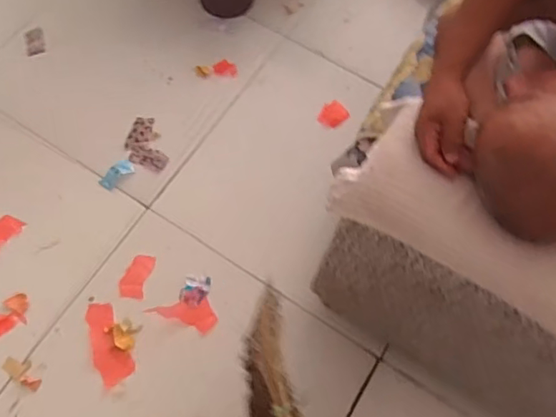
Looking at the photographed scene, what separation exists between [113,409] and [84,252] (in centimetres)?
34.6

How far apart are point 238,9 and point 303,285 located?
31.71 inches

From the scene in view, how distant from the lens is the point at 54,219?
49.81 inches

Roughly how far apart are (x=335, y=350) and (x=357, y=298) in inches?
7.96

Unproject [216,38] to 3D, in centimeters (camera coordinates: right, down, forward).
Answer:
(-17.3, -47.6, 153.4)

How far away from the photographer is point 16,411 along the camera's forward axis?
1.104 metres

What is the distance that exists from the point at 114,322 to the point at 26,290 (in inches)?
8.42

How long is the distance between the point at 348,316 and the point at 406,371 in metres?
0.179

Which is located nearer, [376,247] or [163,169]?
[376,247]

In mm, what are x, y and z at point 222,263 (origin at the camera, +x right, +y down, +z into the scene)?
(-127, 124, 1271)

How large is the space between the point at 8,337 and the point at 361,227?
2.604 feet

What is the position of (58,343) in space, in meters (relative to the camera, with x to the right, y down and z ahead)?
(-0.464, 0.284, 1.167)

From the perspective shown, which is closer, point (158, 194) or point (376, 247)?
point (376, 247)

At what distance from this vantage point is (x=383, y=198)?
2.557 ft

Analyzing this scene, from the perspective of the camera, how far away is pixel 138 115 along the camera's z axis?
1.412 meters

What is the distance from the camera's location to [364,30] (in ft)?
5.107

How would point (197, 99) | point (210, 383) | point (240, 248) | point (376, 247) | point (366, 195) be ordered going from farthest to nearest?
1. point (197, 99)
2. point (240, 248)
3. point (210, 383)
4. point (376, 247)
5. point (366, 195)

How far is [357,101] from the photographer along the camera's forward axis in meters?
1.439

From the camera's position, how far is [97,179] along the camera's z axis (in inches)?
51.53

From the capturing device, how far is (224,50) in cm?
151.6

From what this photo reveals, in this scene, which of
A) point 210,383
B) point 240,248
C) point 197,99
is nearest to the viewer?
point 210,383

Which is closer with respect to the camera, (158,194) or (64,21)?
(158,194)

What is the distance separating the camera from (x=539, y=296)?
74.6 centimetres
